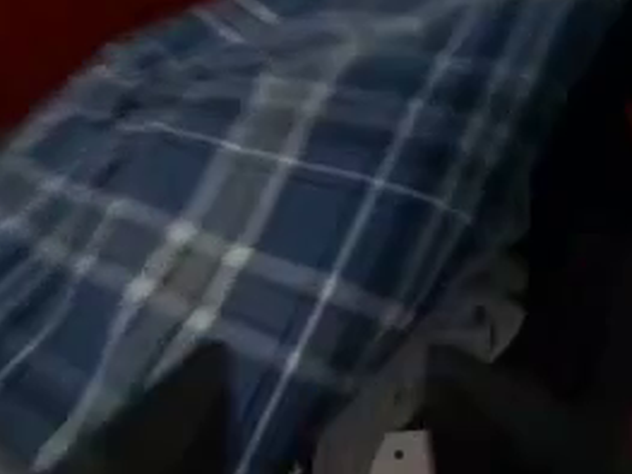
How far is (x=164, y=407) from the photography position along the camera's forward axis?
3.15 inches

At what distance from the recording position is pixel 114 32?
423 millimetres

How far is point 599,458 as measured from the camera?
7.3 centimetres

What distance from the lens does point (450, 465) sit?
0.314 feet

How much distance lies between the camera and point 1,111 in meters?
0.397

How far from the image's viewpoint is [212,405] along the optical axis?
0.082m

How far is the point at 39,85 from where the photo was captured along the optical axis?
0.405 m

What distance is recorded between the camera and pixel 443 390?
0.097 metres

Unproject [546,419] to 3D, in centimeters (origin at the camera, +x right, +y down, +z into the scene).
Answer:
(2.4, 1.9, 8.1)

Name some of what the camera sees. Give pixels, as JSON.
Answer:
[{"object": "plaid shirt", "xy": [284, 239]}]
